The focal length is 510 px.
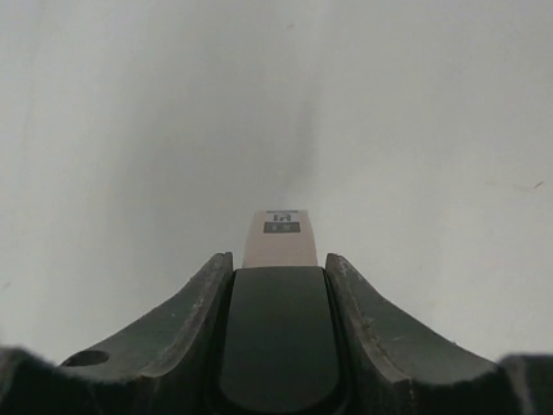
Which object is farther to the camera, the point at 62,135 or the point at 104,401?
the point at 62,135

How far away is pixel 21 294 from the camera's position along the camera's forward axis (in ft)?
0.94

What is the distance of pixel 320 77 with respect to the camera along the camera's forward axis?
11.24 inches

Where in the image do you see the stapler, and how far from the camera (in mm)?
(271,342), 95 mm

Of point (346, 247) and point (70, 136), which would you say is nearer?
point (346, 247)

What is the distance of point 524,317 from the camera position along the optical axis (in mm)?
254

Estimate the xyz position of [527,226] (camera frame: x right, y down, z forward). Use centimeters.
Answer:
(13.2, 1.0, 26.1)

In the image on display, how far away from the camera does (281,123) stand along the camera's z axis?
0.28m

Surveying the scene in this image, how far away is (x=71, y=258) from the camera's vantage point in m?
0.29

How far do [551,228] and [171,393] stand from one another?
0.25m

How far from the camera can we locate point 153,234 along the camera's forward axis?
0.928 ft

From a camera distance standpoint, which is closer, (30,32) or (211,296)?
(211,296)

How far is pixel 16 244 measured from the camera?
0.955ft

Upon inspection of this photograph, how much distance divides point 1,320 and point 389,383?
0.28 meters

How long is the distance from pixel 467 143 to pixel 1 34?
28.9cm

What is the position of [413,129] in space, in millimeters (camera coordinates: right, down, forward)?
(75, -43, 275)

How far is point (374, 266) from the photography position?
266mm

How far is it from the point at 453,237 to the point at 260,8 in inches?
6.75

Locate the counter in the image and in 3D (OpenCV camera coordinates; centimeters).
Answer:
(445, 91), at (9.3, -6.4, 27.6)
